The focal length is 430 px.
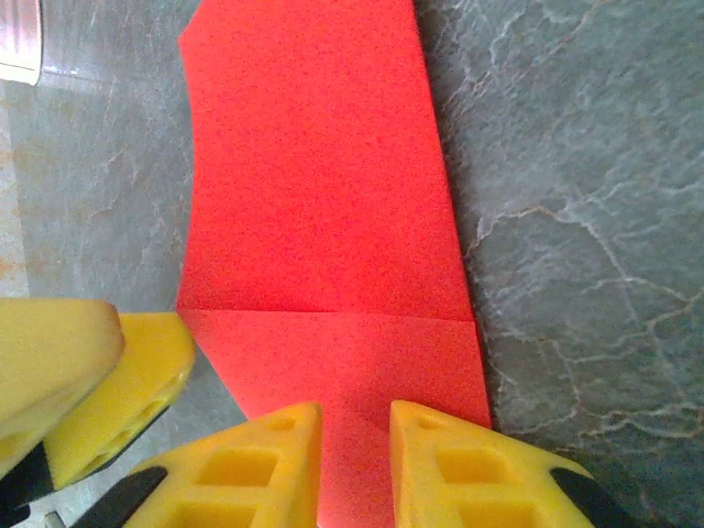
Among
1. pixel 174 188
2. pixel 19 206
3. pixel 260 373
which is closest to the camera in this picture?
pixel 260 373

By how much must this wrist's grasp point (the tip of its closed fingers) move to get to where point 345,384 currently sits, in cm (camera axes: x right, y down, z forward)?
(-0.3, -0.5, 1.0)

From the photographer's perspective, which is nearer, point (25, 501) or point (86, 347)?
point (86, 347)

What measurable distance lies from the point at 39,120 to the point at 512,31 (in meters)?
0.43

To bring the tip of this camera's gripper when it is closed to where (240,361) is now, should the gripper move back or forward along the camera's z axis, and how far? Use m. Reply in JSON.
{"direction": "forward", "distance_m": 0.038}

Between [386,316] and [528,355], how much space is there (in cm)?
3.1

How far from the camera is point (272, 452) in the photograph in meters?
0.07

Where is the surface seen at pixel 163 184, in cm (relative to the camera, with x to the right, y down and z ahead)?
(-8.3, -3.3, 18.3)

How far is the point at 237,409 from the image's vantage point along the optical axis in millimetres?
153

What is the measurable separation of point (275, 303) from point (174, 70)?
10.9 cm

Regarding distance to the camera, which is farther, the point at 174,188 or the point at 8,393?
the point at 174,188

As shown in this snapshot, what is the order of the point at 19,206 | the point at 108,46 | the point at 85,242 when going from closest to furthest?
1. the point at 108,46
2. the point at 85,242
3. the point at 19,206

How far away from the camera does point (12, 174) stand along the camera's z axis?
19.85 inches

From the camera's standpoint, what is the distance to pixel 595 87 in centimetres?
6.4

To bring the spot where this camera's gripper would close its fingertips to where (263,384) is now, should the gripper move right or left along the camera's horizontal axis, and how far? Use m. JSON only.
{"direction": "left", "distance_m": 0.027}

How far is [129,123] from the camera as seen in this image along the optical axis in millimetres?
207

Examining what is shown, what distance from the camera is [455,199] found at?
0.270 ft

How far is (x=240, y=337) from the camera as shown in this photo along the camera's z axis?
13.0 centimetres

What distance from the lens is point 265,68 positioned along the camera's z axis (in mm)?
116

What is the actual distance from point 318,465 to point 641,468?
2.22 inches

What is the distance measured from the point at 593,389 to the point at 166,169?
0.565 feet

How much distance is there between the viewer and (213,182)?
136 millimetres

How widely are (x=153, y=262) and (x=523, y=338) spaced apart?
175 mm

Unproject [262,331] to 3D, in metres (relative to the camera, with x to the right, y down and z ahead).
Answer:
(-0.027, 0.020, 0.123)

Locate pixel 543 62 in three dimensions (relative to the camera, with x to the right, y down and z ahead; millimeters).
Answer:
(30, -32, 69)

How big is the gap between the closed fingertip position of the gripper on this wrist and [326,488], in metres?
0.03

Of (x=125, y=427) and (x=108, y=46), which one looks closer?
(x=125, y=427)
